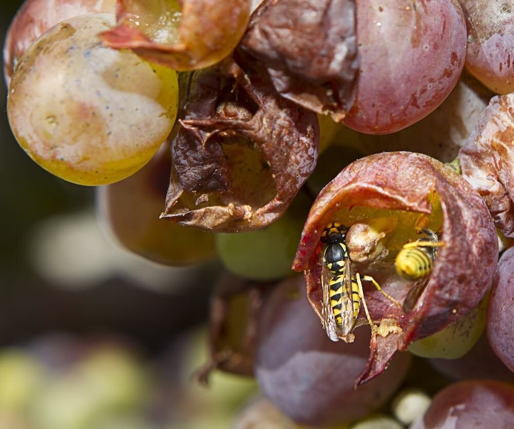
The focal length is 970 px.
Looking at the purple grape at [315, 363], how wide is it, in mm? 19 mm
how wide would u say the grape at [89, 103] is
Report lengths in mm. 17 mm
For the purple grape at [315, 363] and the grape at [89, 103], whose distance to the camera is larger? The purple grape
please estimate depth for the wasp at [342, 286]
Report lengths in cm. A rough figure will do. 10 cm
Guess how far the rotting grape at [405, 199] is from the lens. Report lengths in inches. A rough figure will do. 4 in
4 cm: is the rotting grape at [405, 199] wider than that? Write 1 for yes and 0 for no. 0
